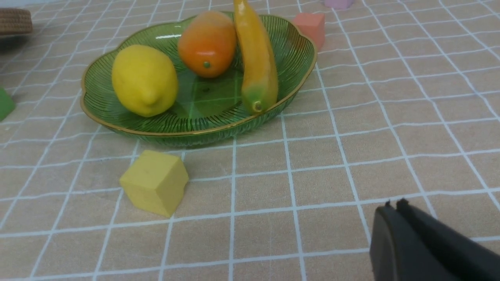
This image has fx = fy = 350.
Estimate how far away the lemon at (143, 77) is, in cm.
35.5
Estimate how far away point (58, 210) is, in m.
0.30
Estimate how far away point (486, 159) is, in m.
0.28
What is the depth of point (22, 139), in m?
0.38
